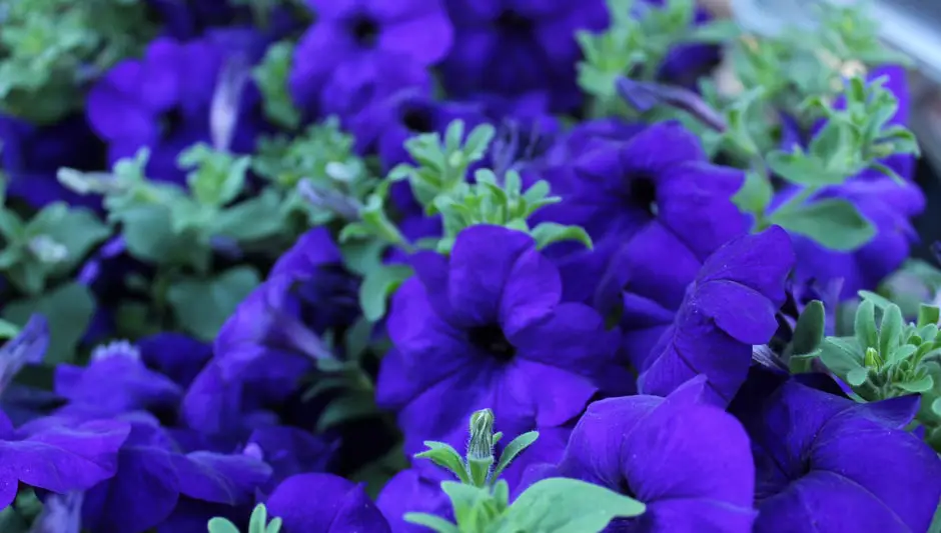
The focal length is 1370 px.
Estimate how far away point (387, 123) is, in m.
0.54
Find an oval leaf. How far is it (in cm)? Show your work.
Position in the image: (828, 224)
Endpoints: (772, 213), (875, 233)
Size in the image = sqrt((875 - 772)**2 + (233 - 213)**2) = 105 px
Physical size ~ 3.4 cm
Depth = focal length * physical size / size in the image = 1370 * 3.4 / 105 = 44.4 cm
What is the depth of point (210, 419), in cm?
44.7
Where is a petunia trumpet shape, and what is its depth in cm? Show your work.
Position in the image: (491, 341)
Endpoints: (386, 355), (615, 333)
Size in the image = sqrt((615 - 386)**2 + (355 - 333)**2) = 230 px
Physical size ~ 6.9 cm
Depth = focal length * physical size / size in the image = 1370 * 6.9 / 230 = 41.1 cm
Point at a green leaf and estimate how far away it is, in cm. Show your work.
Position in the image: (568, 508)
Endpoints: (507, 512), (642, 503)
Size in the image = sqrt((642 - 507)**2 + (512 - 503)**2) = 135 px
Physical size ~ 3.1 cm
Depth = focal length * physical size / size in the image = 1370 * 3.1 / 135 = 31.5 cm
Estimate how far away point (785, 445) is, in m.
0.35
